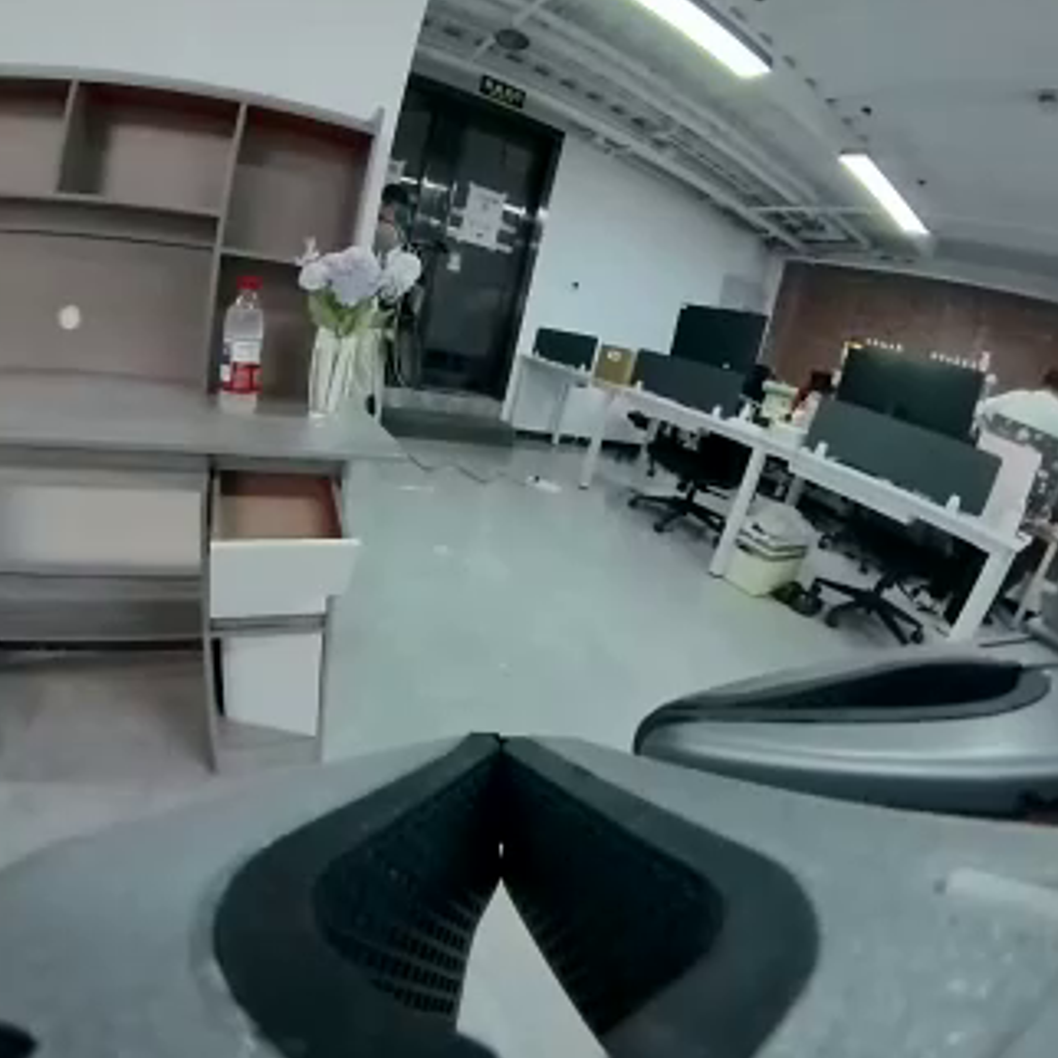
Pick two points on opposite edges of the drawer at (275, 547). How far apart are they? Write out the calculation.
Real span ≈ 19.5 cm
Endpoints: (208, 547), (356, 547)
Span in pixels = 356 - 208 = 148 px
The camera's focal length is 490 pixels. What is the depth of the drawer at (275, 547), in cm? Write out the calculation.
Depth = focal length * real span / span in pixels = 490 * 19.5 / 148 = 64.6 cm
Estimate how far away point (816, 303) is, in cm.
495.0
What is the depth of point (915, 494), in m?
1.64
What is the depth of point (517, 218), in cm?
386.6
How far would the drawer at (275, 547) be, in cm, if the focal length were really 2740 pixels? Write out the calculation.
Depth = focal length * real span / span in pixels = 2740 * 19.5 / 148 = 361.0 cm
